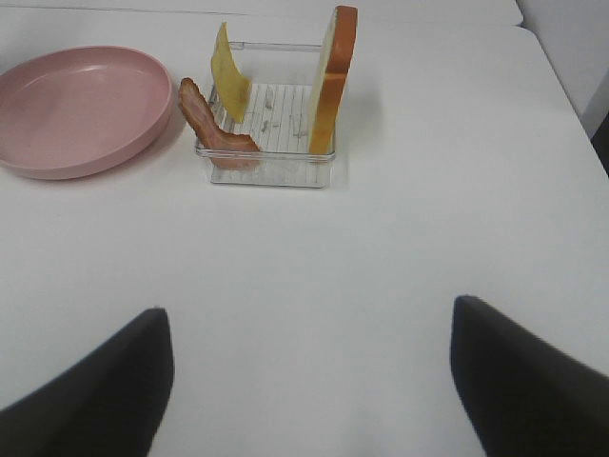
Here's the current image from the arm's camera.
- If the wrist camera were aimed at the bacon at pixel (197, 113), which way should it pan to aim at the white bread slice at pixel (339, 42), right or left?
- right
- Would a sideways shift to the camera's left take the gripper away from or toward the bacon at pixel (197, 113)?
- toward
- Cutting away the image from the top down, is the bacon at pixel (197, 113) gone before the white bread slice at pixel (339, 42)?
- no
